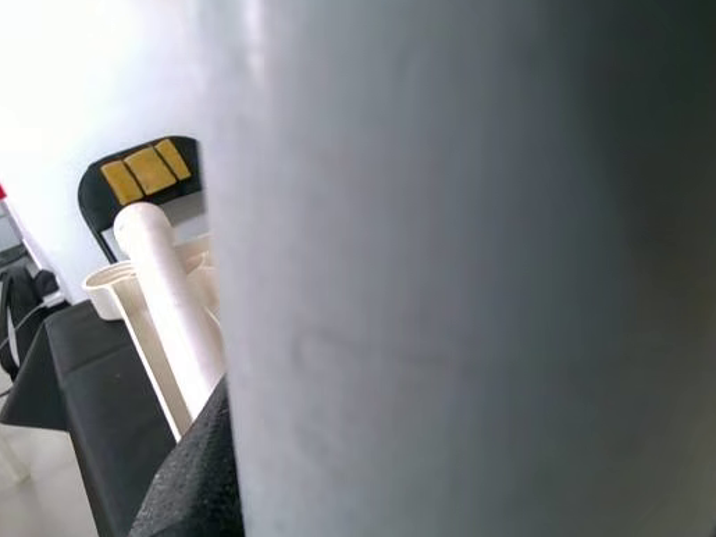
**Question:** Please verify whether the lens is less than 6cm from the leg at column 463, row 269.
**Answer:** Yes

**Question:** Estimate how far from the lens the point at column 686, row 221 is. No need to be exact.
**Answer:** 5cm

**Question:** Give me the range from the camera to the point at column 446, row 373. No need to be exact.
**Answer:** 5cm

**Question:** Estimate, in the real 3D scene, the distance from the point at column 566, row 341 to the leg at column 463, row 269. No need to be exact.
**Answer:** 1cm

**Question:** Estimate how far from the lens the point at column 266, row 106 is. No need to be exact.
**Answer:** 5cm

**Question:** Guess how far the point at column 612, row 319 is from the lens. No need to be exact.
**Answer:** 5cm

